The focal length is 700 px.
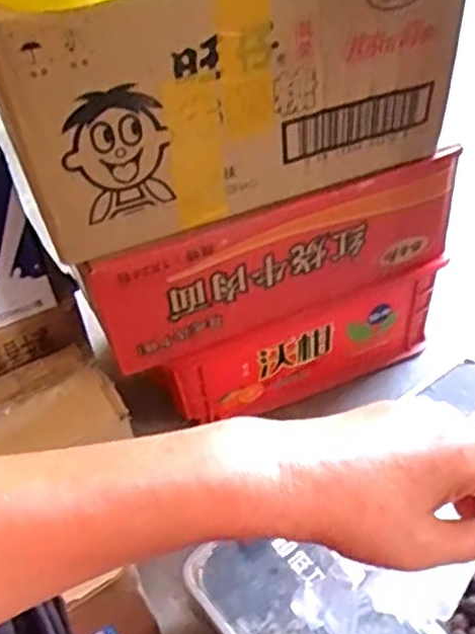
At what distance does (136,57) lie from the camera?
1.660 feet

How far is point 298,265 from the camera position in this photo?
0.70 metres

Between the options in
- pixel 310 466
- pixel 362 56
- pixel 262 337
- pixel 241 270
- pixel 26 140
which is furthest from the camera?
pixel 262 337

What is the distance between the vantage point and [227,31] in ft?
1.71

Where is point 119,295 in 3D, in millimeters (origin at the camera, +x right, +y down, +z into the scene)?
(-106, -19, 633)

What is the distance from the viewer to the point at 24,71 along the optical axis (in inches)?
19.15

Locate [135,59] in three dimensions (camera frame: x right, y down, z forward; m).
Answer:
(-0.071, -0.180, 0.506)

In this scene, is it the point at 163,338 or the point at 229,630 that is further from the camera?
the point at 163,338

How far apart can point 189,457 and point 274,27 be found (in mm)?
384

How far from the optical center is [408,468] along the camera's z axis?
271 mm

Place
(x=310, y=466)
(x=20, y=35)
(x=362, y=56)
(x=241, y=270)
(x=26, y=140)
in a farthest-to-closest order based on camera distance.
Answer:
(x=241, y=270)
(x=362, y=56)
(x=26, y=140)
(x=20, y=35)
(x=310, y=466)

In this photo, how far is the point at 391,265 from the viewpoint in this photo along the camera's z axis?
76.1 cm

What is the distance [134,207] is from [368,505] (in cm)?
38.3

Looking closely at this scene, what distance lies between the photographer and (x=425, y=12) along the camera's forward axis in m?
0.57

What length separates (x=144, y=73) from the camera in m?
0.52

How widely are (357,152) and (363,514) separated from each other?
0.44 metres

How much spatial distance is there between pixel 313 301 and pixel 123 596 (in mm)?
355

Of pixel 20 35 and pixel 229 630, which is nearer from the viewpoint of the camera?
pixel 20 35

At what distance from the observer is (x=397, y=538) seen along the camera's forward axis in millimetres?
269

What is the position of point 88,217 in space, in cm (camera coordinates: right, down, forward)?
(-11.9, -8.0, 57.4)

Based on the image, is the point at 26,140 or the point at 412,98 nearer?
the point at 26,140

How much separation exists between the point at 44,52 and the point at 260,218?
23.6 cm

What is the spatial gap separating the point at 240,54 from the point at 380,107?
14.8 cm
